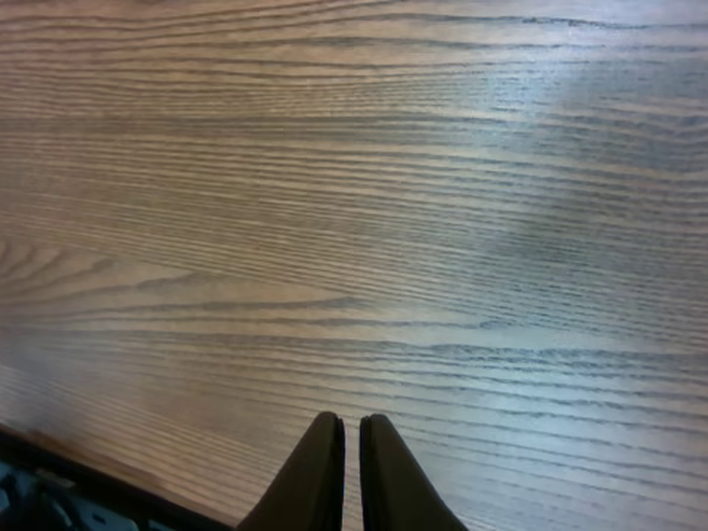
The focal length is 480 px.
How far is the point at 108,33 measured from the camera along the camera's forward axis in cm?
26.3

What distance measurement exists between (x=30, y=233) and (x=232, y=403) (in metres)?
0.199

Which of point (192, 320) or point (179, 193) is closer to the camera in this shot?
point (179, 193)

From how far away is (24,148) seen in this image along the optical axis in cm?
32.2

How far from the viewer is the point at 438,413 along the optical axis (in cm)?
25.2

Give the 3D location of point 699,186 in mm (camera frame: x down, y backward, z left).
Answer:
(-29, -175, -127)

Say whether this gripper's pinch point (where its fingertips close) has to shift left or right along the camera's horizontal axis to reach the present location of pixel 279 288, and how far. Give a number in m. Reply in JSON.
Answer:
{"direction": "left", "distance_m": 0.041}

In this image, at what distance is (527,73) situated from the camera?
0.186 metres

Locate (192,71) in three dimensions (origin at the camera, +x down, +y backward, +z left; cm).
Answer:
(-10.2, -24.8, 8.5)

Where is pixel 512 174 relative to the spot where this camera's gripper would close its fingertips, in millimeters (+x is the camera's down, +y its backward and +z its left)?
(-72, -105, -67)

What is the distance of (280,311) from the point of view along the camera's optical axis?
27.4cm

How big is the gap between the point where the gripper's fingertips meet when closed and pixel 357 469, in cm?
21.2

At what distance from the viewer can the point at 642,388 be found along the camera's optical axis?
0.674ft

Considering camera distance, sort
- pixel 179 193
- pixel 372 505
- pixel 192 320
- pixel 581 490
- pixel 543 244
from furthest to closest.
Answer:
pixel 192 320 > pixel 179 193 > pixel 581 490 > pixel 543 244 > pixel 372 505

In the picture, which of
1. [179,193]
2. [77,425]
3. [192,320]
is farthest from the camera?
[77,425]

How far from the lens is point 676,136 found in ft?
0.568

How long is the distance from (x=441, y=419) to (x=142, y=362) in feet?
0.712

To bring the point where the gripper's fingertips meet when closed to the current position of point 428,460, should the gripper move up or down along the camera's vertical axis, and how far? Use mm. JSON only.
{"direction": "down", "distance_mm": 73}

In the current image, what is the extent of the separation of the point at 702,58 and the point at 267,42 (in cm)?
17.7

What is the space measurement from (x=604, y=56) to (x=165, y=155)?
22.3 cm

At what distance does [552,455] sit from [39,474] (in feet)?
1.369

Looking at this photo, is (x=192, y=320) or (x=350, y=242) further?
(x=192, y=320)

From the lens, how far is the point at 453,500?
0.266 metres

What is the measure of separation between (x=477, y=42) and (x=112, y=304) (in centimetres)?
28.8

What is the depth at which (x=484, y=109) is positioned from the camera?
197 millimetres

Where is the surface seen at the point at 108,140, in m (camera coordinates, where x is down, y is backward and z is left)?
(-0.076, -0.288, 0.149)

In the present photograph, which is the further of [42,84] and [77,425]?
[77,425]
